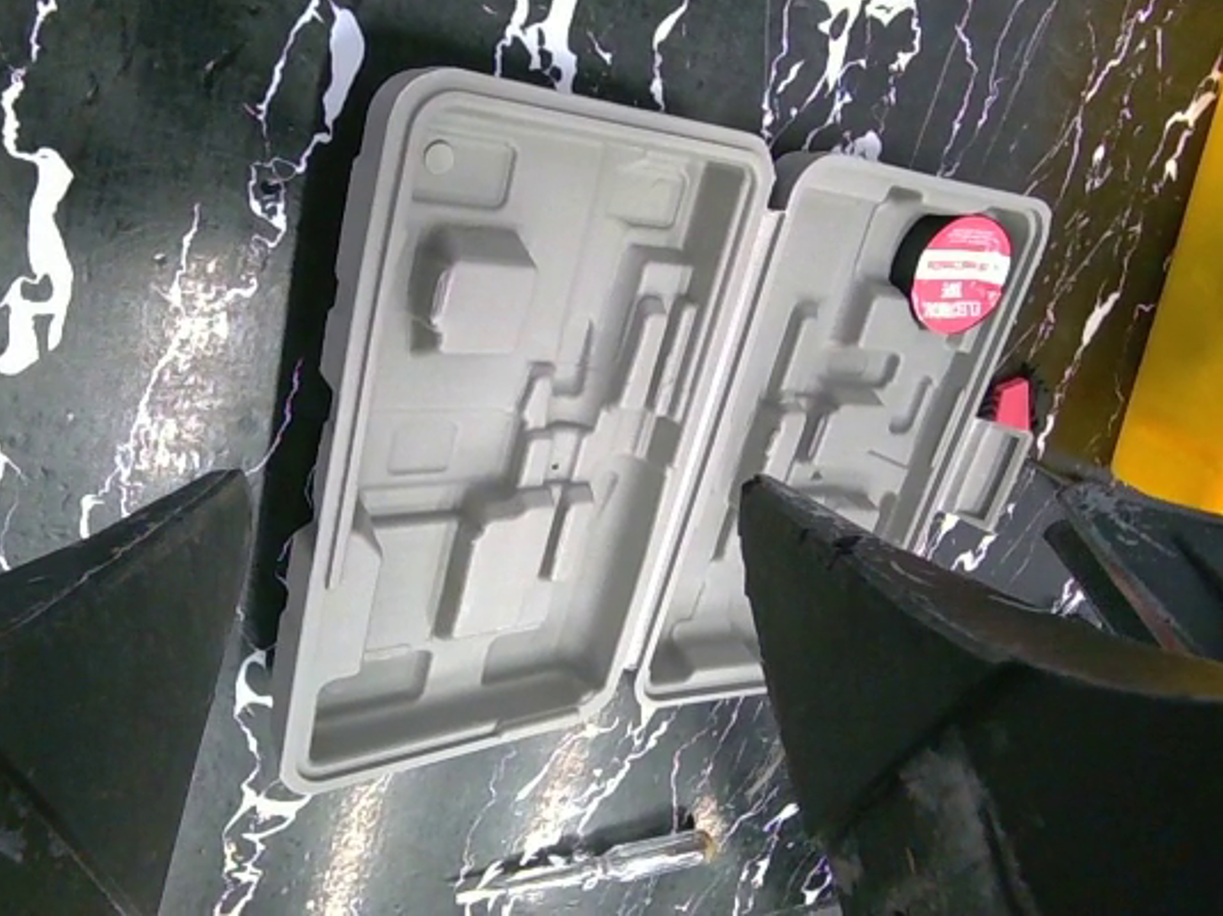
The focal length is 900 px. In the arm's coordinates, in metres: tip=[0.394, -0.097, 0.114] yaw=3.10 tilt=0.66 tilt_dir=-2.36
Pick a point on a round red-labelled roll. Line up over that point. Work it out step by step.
Round red-labelled roll: at (951, 262)
Spot straight below the gripper: (340, 341)
Gap right in the picture ≈ 0.218 m
Gap up in the picture ≈ -0.006 m (measured parallel to the ground, though from here the point appears above the landing spot)
Picture right, in the arm's axes = (cos(yaw), sin(yaw)) = (cos(3.10), sin(3.10)) = (-0.999, 0.042)
Picture up, in the arm's axes = (-sin(yaw), cos(yaw)) = (-0.042, -0.999)
Move = gap right × picture right + gap up × picture up = 0.218 × (-0.999, 0.042) + (-0.006) × (-0.042, -0.999) = (-0.218, 0.015) m
Target = tip + move = (0.394, -0.097) + (-0.218, 0.015) = (0.176, -0.082) m
Distance to move = √((-0.218)² + 0.015²) = 0.219 m
Lined up before the move (within 0.02 m)? 0.219 ≥ 0.02, so no
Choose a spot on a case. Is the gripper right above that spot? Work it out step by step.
Case: at (605, 314)
Spot straight below the gripper: (340, 341)
Gap right in the picture ≈ 0.086 m
Gap up in the picture ≈ -0.010 m (measured parallel to the ground, though from here the point appears above the landing spot)
Picture right, in the arm's axes = (cos(yaw), sin(yaw)) = (cos(3.10), sin(3.10)) = (-0.999, 0.042)
Picture up, in the arm's axes = (-sin(yaw), cos(yaw)) = (-0.042, -0.999)
Move = gap right × picture right + gap up × picture up = 0.086 × (-0.999, 0.042) + (-0.010) × (-0.042, -0.999) = (-0.085, 0.014) m
Target = tip + move = (0.394, -0.097) + (-0.085, 0.014) = (0.309, -0.083) m
Distance to move = √((-0.085)² + 0.014²) = 0.086 m
Lined up (within 0.02 m)? 0.086 ≥ 0.02, so no
